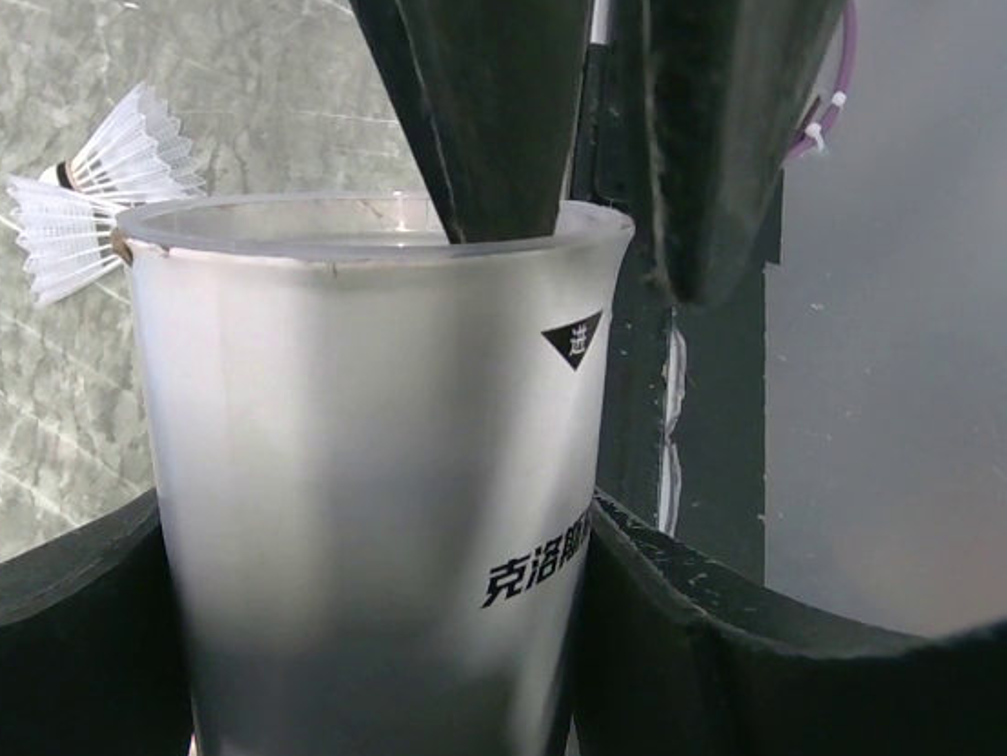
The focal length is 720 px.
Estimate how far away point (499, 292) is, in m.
0.070
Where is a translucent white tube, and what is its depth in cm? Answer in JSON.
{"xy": [370, 500], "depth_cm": 7.5}
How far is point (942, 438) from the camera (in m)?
0.378
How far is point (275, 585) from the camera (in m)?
0.080
